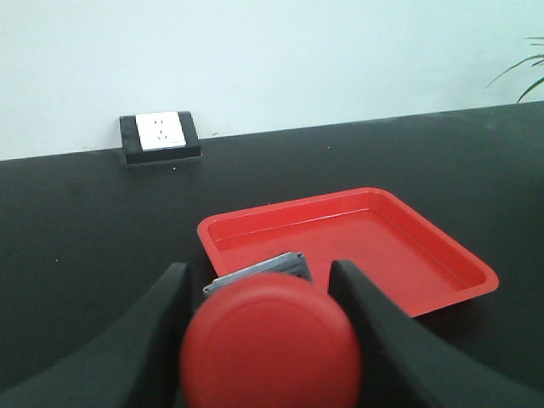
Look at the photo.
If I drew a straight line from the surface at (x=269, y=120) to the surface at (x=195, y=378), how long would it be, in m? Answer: 0.956 m.
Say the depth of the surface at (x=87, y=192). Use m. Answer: 0.727 m.
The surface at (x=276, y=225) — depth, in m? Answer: 0.647 m.
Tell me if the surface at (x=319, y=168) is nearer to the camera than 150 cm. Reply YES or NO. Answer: YES.
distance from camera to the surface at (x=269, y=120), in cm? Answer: 100.3 cm.
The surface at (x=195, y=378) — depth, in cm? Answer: 6.6 cm.
